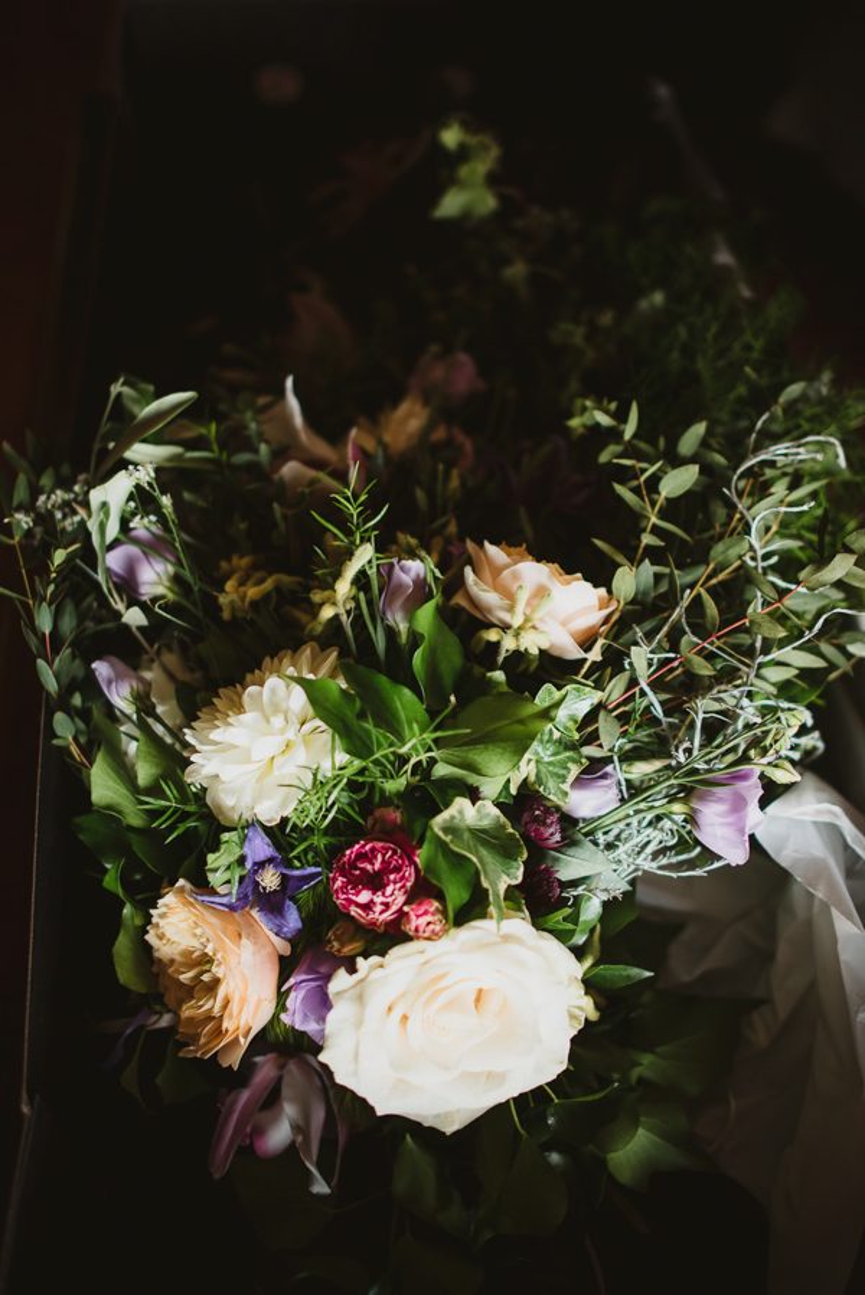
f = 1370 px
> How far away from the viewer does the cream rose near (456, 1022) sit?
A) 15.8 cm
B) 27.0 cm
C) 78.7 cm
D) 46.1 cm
D)
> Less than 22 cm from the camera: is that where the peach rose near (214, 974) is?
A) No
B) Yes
A)
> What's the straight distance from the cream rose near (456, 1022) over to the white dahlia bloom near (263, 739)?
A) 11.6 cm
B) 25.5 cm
A)
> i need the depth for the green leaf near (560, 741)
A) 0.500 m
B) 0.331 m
A)
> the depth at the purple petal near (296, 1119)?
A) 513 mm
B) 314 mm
A)
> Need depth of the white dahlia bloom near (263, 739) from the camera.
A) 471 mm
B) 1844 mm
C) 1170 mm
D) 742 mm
A)
